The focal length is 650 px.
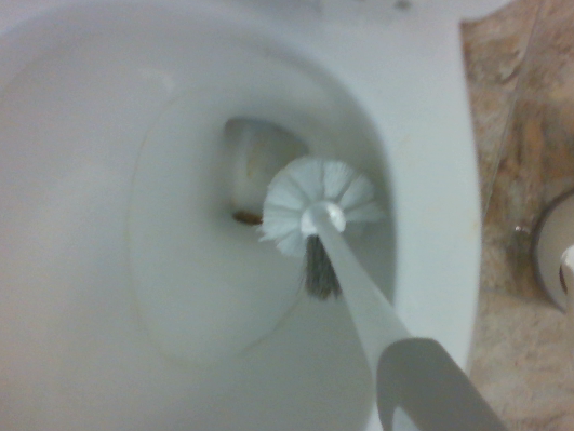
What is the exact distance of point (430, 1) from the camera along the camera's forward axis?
281 mm

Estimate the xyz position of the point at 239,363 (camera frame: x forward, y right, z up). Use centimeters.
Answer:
(50.7, -3.7, -11.4)

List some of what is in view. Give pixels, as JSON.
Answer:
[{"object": "bristles", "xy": [319, 202]}]

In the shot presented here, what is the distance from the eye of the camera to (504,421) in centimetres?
67.4

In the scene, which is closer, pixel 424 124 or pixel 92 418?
pixel 424 124

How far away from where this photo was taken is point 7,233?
1.479ft

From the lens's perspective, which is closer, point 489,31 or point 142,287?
point 142,287

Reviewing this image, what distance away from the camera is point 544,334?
67.4 centimetres

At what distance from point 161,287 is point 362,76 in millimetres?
276

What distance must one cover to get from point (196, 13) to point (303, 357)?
0.24 m

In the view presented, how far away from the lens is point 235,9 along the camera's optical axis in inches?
13.89

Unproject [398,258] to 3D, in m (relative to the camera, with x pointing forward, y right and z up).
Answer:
(0.332, 0.057, -0.022)

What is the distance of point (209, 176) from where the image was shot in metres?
0.58

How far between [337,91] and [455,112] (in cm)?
6.7

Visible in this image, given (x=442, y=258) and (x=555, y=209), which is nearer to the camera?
(x=442, y=258)

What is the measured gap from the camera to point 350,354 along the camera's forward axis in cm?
40.0

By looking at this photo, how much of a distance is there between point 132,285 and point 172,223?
6.1cm

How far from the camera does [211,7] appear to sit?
0.35 metres
